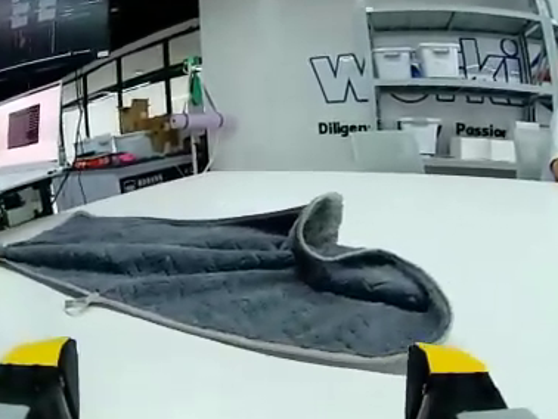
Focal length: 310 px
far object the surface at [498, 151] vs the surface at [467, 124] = surface at [467, 124]
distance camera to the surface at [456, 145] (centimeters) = 203
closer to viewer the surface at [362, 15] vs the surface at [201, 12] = surface at [362, 15]
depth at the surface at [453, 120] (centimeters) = 230
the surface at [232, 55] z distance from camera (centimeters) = 262
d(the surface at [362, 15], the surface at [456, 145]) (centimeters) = 116
